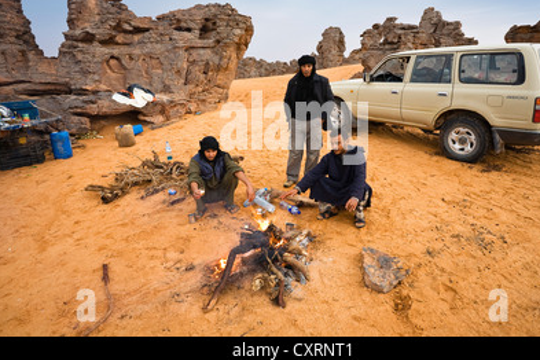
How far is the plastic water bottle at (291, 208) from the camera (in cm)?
365.6
